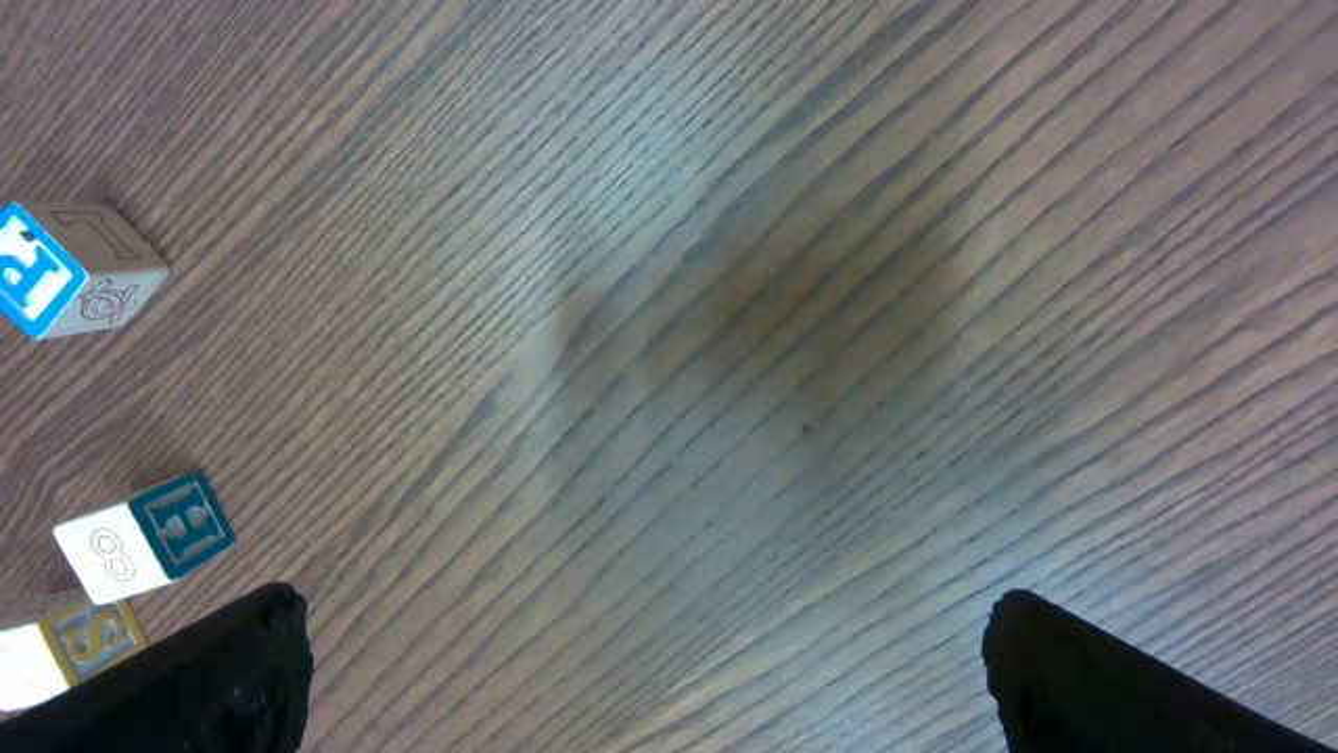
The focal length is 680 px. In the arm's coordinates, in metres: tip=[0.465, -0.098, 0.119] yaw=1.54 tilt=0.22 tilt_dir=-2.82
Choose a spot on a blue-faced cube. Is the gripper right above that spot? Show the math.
Blue-faced cube: pixel (61, 266)
Where the gripper would land: (696, 398)
Error right in the picture ~ -0.191 m
Error up in the picture ~ 0.042 m
Picture right, in the arm's axes = (cos(yaw), sin(yaw)) = (cos(1.54), sin(1.54)) = (0.031, 1.000)
Picture up, in the arm's axes = (-sin(yaw), cos(yaw)) = (-1.000, 0.031)
Move = error right * picture right + error up * picture up = -0.191 * (0.031, 1.000) + 0.042 * (-1.000, 0.031) = (-0.048, -0.190) m
New position = tip + move = (0.465, -0.098) + (-0.048, -0.190) = (0.417, -0.288) m
Distance to move = sqrt((-0.048)**2 + (-0.190)**2) = 0.196 m
Lined up (within 0.02 m)? 0.196 >= 0.02, so no
